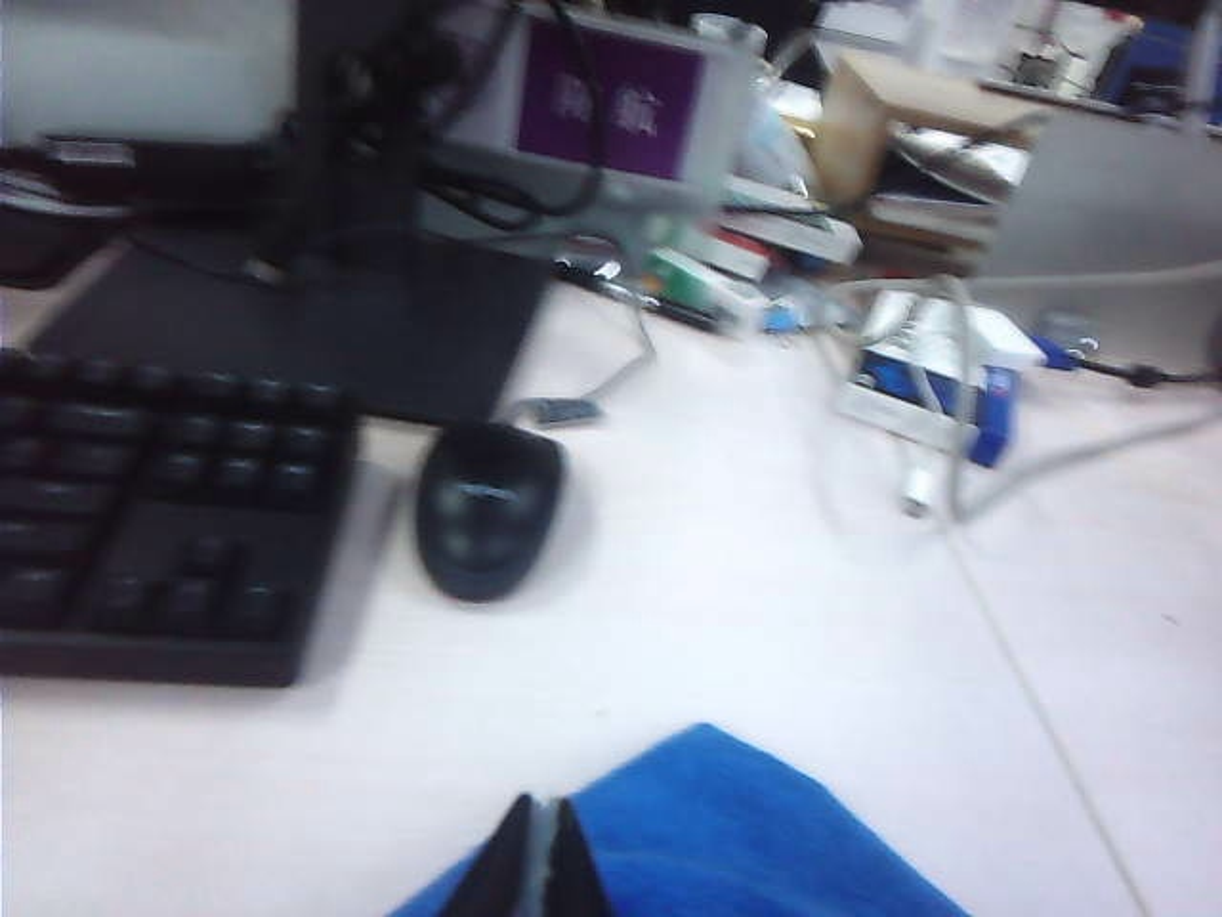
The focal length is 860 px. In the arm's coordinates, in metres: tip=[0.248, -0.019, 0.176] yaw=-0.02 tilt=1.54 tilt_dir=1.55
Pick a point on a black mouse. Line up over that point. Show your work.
Black mouse: at (487, 507)
Spot straight below the gripper: below the image
Gap right in the image ≈ -0.031 m
Gap up in the image ≈ 0.217 m
Image right, in the arm's axes = (cos(yaw), sin(yaw)) = (cos(-0.02), sin(-0.02)) = (1.000, -0.020)
Image up, in the arm's axes = (-sin(yaw), cos(yaw)) = (0.020, 1.000)
Move = gap right × image right + gap up × image up = -0.031 × (1.000, -0.020) + 0.217 × (0.020, 1.000) = (-0.027, 0.218) m
New position = tip + move = (0.248, -0.019) + (-0.027, 0.218) = (0.221, 0.199) m
Length of the move = √((-0.027)² + 0.218²) = 0.220 m
Lined up to begin with (within 0.02 m)? 0.220 ≥ 0.02, so no
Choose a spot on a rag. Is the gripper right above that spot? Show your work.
Rag: at (726, 841)
Spot straight below the gripper: below the image
Gap right in the image ≈ 0.055 m
Gap up in the image ≈ 0.090 m
Image right, in the arm's axes = (cos(yaw), sin(yaw)) = (cos(-0.02), sin(-0.02)) = (1.000, -0.020)
Image up, in the arm's axes = (-sin(yaw), cos(yaw)) = (0.020, 1.000)
Move = gap right × image right + gap up × image up = 0.055 × (1.000, -0.020) + 0.090 × (0.020, 1.000) = (0.057, 0.089) m
New position = tip + move = (0.248, -0.019) + (0.057, 0.089) = (0.305, 0.070) m
Length of the move = √(0.057² + 0.089²) = 0.106 m
Lined up (within 0.02 m)? 0.106 ≥ 0.02, so no
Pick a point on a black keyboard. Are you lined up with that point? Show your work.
Black keyboard: at (163, 535)
Spot straight below the gripper: below the image
Gap right in the image ≈ -0.137 m
Gap up in the image ≈ 0.180 m
Image right, in the arm's axes = (cos(yaw), sin(yaw)) = (cos(-0.02), sin(-0.02)) = (1.000, -0.020)
Image up, in the arm's axes = (-sin(yaw), cos(yaw)) = (0.020, 1.000)
Move = gap right × image right + gap up × image up = -0.137 × (1.000, -0.020) + 0.180 × (0.020, 1.000) = (-0.133, 0.183) m
New position = tip + move = (0.248, -0.019) + (-0.133, 0.183) = (0.115, 0.164) m
Length of the move = √((-0.133)² + 0.183²) = 0.226 m
Lined up (within 0.02 m)? 0.226 ≥ 0.02, so no
